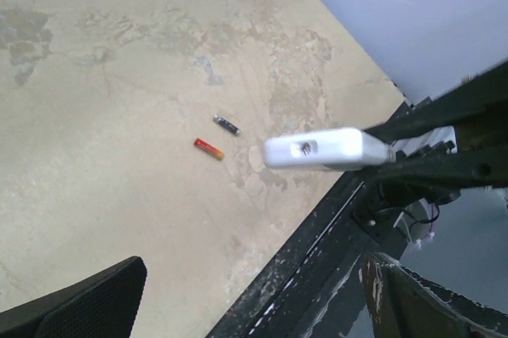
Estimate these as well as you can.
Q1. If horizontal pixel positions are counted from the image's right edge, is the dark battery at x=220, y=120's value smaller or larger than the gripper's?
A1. Larger.

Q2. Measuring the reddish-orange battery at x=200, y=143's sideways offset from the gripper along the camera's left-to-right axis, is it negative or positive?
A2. Negative.

